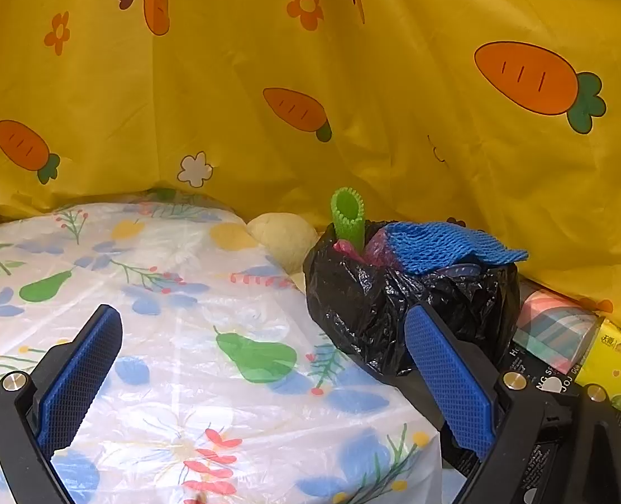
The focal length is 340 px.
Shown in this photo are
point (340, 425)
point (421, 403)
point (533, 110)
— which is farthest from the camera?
point (533, 110)

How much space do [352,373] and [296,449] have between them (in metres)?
0.096

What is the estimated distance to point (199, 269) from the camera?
0.446m

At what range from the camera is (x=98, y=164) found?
50.4cm

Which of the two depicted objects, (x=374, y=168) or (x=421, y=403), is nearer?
(x=421, y=403)

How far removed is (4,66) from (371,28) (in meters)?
0.668

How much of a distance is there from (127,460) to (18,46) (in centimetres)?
68.9

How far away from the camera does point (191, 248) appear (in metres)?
0.485

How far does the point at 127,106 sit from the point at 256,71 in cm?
26.0

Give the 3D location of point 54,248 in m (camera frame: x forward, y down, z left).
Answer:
(0.445, 0.004, 0.409)

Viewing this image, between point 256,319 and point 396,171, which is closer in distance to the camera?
point 256,319

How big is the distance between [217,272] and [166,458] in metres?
0.280

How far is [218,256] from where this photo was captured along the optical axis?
1.589 ft

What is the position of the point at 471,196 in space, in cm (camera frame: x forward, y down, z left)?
(47.4, -7.7, -24.4)

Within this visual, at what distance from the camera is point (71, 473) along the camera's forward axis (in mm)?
155

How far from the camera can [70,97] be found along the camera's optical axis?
0.439 m

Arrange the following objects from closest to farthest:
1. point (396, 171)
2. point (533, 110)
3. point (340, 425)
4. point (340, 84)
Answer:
1. point (340, 425)
2. point (533, 110)
3. point (340, 84)
4. point (396, 171)

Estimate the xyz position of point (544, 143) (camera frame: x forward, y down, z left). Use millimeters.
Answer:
(323, -115, -282)

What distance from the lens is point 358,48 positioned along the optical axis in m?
0.525

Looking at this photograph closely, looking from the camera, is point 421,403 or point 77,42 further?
point 77,42

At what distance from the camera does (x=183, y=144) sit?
538mm

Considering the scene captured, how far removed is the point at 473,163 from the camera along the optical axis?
44.1cm

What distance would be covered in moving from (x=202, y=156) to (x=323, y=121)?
0.250 m
